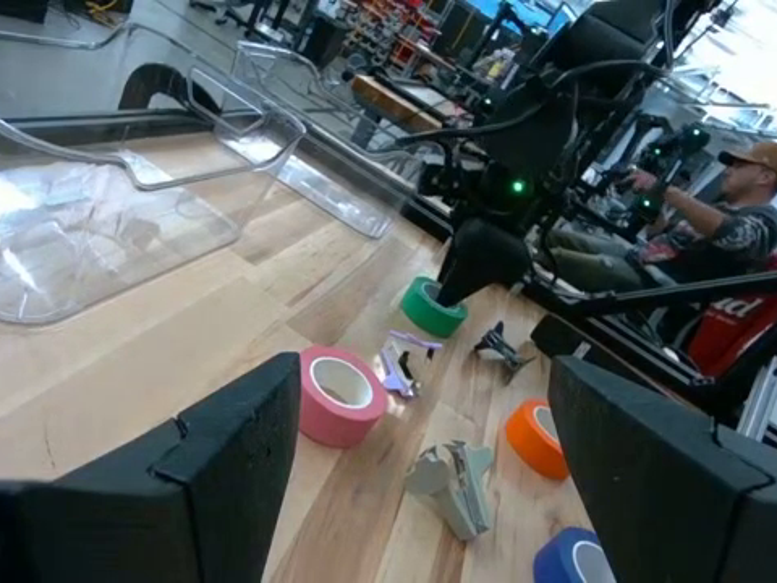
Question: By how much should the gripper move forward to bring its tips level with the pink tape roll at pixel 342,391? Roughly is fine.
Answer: approximately 19 cm

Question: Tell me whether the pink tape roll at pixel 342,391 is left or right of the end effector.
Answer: left

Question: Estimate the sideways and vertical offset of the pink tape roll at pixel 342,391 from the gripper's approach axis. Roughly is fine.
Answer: left by 4 cm, down by 11 cm

